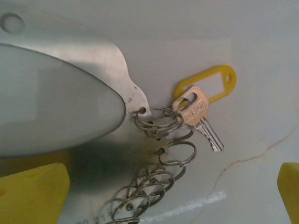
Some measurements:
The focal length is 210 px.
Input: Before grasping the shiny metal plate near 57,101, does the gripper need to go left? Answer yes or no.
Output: yes
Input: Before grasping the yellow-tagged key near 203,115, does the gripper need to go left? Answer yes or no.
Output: no
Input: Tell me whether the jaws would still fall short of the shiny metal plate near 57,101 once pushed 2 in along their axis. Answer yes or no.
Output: no
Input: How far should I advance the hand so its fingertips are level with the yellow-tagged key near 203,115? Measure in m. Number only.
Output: 0.050
